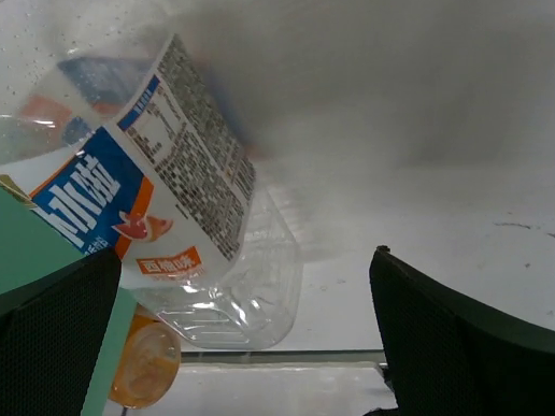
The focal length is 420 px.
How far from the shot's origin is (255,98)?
161mm

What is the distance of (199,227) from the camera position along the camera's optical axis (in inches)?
5.47

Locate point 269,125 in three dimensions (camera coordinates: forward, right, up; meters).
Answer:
(0.170, -0.003, 0.033)

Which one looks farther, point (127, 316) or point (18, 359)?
point (127, 316)

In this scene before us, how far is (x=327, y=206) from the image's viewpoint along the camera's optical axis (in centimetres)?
20.6

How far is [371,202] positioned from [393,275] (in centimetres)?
7.7

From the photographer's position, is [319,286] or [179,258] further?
[319,286]

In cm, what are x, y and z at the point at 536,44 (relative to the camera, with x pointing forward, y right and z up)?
(13.0, 7.9, 5.0)

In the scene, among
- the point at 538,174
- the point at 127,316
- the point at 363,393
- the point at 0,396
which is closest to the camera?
the point at 0,396

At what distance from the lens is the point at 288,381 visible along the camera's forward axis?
42.5 cm

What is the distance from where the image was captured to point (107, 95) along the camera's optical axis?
0.169 m

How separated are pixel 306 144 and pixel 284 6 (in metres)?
0.058

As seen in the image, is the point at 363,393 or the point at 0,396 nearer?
the point at 0,396

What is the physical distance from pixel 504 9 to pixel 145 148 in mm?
111

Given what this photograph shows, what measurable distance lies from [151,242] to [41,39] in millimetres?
89

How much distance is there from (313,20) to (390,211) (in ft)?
0.331

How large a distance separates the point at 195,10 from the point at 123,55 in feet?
0.118

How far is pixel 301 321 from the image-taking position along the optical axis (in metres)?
0.318

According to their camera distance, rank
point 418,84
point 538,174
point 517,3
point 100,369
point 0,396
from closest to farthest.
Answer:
point 0,396, point 517,3, point 418,84, point 538,174, point 100,369

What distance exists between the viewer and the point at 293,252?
23.7 cm

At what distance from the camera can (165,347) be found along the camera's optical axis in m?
0.328

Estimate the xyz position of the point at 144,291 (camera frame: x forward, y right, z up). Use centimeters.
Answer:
(16.4, -5.3, -3.3)

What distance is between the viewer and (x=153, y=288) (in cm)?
16.0
